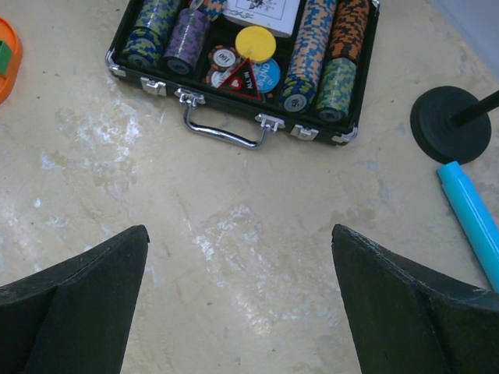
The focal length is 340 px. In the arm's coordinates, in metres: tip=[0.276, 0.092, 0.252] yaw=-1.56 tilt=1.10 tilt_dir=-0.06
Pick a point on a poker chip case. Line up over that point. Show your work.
Poker chip case: at (185, 87)
Spot straight below the gripper: (211, 275)
Gap right in the image ≈ -0.035 m
Gap up in the image ≈ 0.201 m
Image right, in the arm's axes = (cos(yaw), sin(yaw)) = (cos(-1.56), sin(-1.56)) = (0.011, -1.000)
Image up, in the arm's axes = (-sin(yaw), cos(yaw)) = (1.000, 0.011)
Move = gap right × image right + gap up × image up = -0.035 × (0.011, -1.000) + 0.201 × (1.000, 0.011) = (0.201, 0.037) m
New position = tip + move = (0.276, 0.092) + (0.201, 0.037) = (0.477, 0.129) m
Distance to move = √(0.201² + 0.037²) = 0.204 m
Lined up before moving (within 0.02 m)? 0.204 ≥ 0.02, so no
